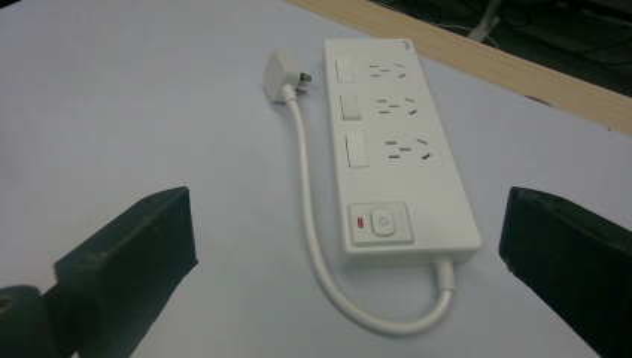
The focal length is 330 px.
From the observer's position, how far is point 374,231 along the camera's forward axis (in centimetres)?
19.5

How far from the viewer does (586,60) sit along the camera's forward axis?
1.484m

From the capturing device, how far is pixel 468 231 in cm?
20.0

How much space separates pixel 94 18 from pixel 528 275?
1.514 ft

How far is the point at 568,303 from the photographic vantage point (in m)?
0.071

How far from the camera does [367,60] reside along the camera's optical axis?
0.958ft

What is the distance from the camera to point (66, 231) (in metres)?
0.219

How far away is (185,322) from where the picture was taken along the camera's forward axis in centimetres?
18.9

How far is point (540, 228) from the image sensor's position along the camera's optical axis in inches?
3.06

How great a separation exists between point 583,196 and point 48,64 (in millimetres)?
488

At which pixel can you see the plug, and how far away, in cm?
(280, 73), 27.2 cm

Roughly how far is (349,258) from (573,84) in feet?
1.118

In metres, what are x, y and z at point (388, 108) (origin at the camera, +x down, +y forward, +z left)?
(-0.056, 0.259, -0.058)

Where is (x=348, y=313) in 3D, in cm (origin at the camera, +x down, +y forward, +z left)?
(8.0, 19.1, -1.9)

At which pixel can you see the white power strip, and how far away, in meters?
(403,149), 0.237 meters

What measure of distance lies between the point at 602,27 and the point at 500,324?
2148 millimetres

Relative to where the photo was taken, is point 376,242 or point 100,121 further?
point 100,121

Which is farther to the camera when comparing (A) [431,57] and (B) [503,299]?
(A) [431,57]
